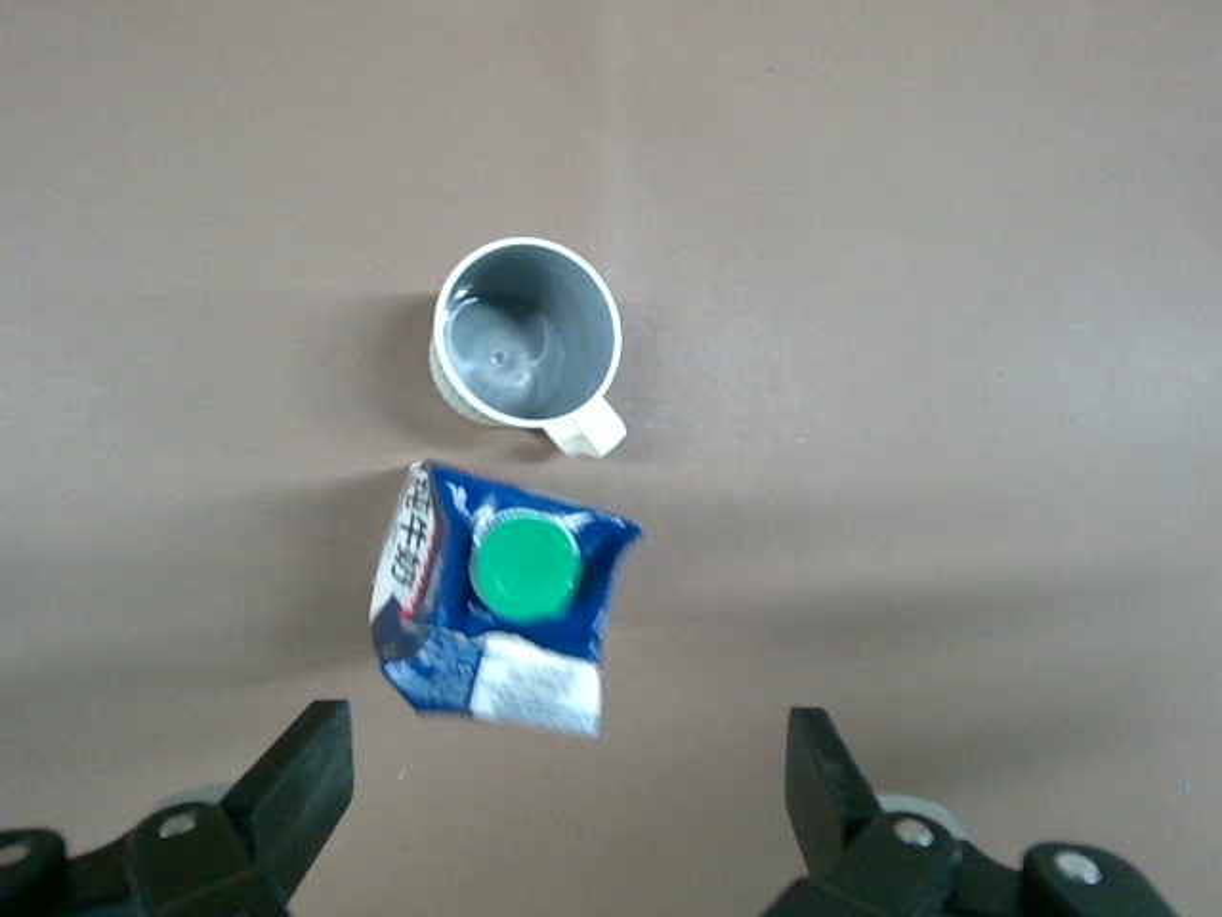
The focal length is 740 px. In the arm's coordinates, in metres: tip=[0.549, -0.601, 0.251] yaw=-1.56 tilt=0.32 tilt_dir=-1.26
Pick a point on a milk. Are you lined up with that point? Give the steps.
Milk: pixel (508, 600)
Where the gripper would land: (458, 585)
Error right in the image ≈ -0.006 m, ignoring height (the point only appears right of the landing spot because of the viewpoint)
Error up in the image ≈ 0.025 m, ignoring height (the point only appears below the landing spot because of the viewpoint)
Image right, in the arm's axes = (cos(yaw), sin(yaw)) = (cos(-1.56), sin(-1.56)) = (0.011, -1.000)
Image up, in the arm's axes = (-sin(yaw), cos(yaw)) = (1.000, 0.011)
Move = error right · image right + error up · image up = -0.006 · (0.011, -1.000) + 0.025 · (1.000, 0.011) = (0.025, 0.006) m
Target = tip + move = (0.549, -0.601) + (0.025, 0.006) = (0.574, -0.595) m
Distance to move = √(0.025² + 0.006²) = 0.026 m
Lined up (within 0.02 m)? 0.026 ≥ 0.02, so no
